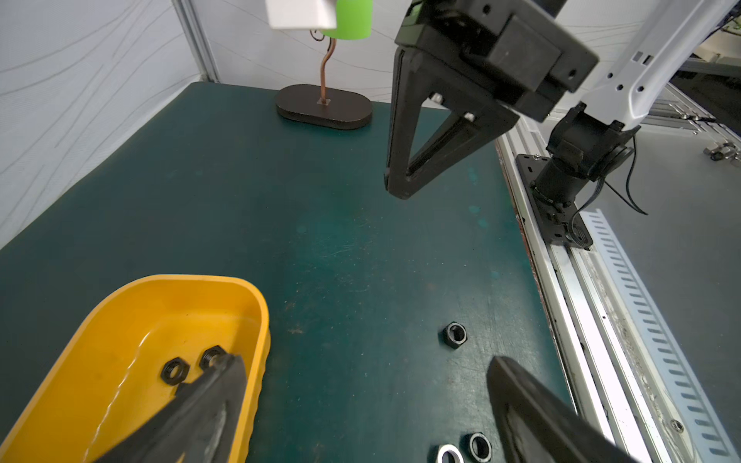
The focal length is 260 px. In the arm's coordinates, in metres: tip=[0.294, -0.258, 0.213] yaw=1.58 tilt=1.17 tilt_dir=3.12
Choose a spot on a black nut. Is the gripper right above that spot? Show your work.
Black nut: pixel (176, 369)
Going straight down, the gripper lands at: (356, 424)
Offset right in the picture ≈ -0.186 m
Offset up in the picture ≈ 0.044 m
Picture right, in the arm's axes = (cos(yaw), sin(yaw)) = (cos(1.58), sin(1.58)) = (-0.009, 1.000)
Picture up, in the arm's axes = (-sin(yaw), cos(yaw)) = (-1.000, -0.009)
Move = offset right * picture right + offset up * picture up = -0.186 * (-0.009, 1.000) + 0.044 * (-1.000, -0.009) = (-0.042, -0.186) m
Target = tip + move = (0.294, -0.258) + (-0.042, -0.186) = (0.252, -0.444) m
Length of the move = sqrt((-0.042)^2 + (-0.186)^2) = 0.191 m
Lined up (within 0.02 m)? 0.191 >= 0.02, so no
